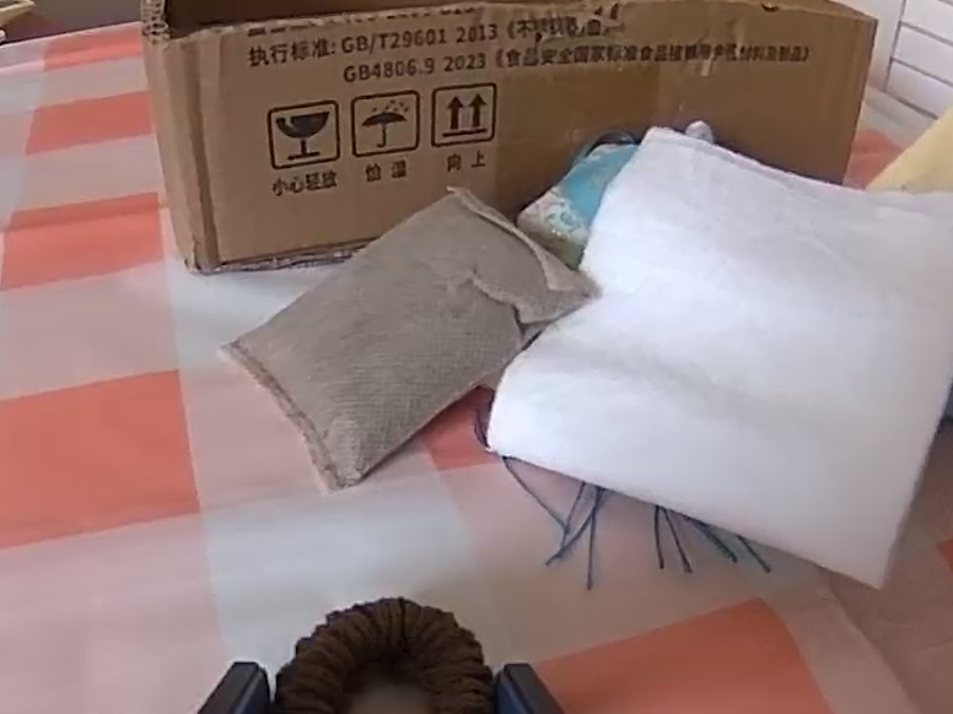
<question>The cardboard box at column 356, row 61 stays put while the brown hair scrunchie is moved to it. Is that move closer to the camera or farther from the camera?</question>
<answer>Farther</answer>
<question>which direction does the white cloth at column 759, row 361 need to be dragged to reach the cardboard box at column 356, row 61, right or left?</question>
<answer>Left</answer>
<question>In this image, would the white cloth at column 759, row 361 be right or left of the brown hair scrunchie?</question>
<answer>Right</answer>
